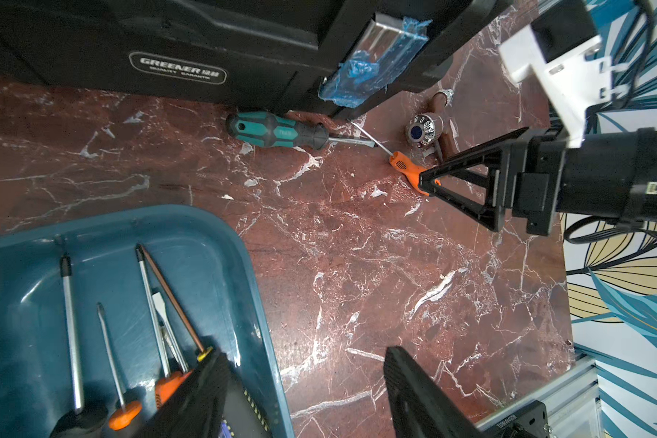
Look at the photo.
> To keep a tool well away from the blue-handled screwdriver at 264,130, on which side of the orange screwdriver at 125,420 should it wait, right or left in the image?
left
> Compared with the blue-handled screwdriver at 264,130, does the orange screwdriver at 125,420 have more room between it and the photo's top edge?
yes
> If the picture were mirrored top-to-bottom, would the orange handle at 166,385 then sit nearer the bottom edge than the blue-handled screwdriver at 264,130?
no
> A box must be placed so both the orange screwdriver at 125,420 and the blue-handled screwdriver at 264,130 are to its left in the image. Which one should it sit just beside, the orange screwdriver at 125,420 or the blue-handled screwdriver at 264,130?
the blue-handled screwdriver
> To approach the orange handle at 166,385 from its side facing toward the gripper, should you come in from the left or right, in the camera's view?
right
